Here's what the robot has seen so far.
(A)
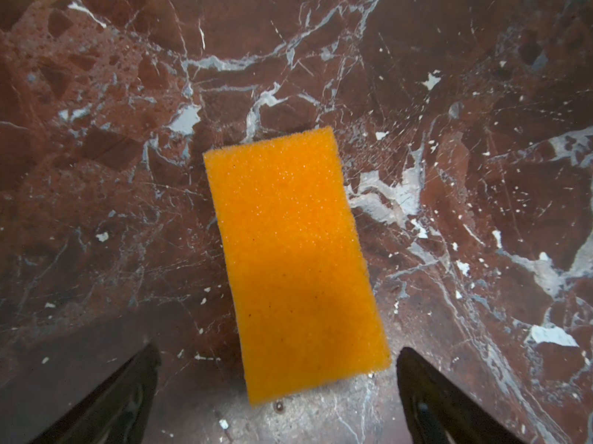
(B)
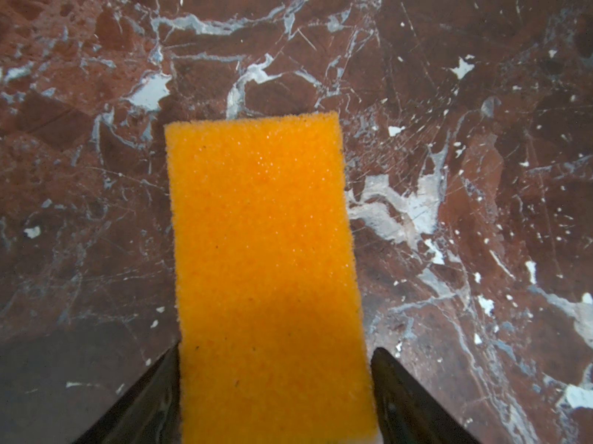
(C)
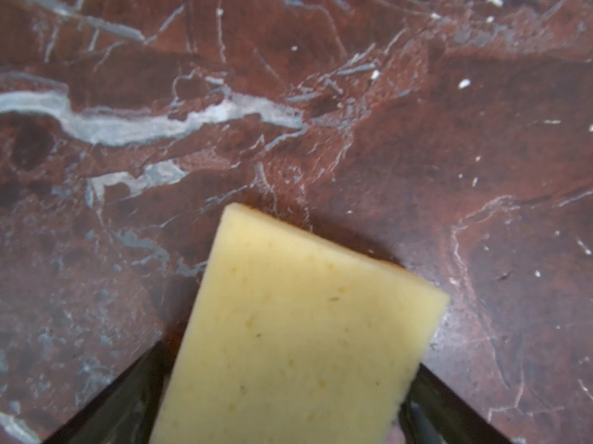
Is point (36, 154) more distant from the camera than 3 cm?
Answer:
yes
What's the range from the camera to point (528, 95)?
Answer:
9.3 cm
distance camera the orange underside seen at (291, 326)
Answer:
7.2 cm
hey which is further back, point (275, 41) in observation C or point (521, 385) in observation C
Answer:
point (521, 385) in observation C
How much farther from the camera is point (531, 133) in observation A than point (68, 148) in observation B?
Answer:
6.7 cm
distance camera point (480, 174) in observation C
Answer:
9.5 cm
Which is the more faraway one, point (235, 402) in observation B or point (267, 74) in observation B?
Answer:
point (267, 74) in observation B
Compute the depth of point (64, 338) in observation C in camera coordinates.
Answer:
9.0 cm
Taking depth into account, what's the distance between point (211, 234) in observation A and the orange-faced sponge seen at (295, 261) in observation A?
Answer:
5.2 cm
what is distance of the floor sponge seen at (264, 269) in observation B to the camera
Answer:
9.3 cm
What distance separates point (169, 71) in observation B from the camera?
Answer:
11.6 cm
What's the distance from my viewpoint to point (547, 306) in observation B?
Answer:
12.8 cm
